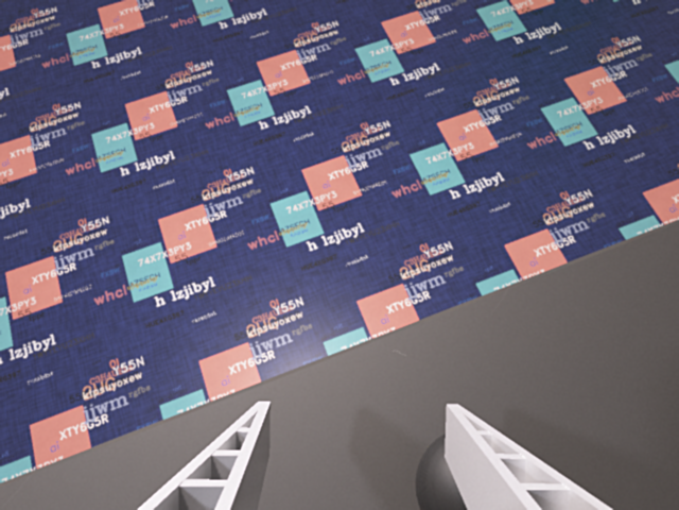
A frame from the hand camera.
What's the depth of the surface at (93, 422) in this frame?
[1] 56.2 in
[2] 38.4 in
[2] 38.4 in
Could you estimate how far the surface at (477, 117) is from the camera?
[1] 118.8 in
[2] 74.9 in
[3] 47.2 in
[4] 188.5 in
[3] 47.2 in
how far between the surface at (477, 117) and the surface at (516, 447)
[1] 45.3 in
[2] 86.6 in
[1] 45.3 in
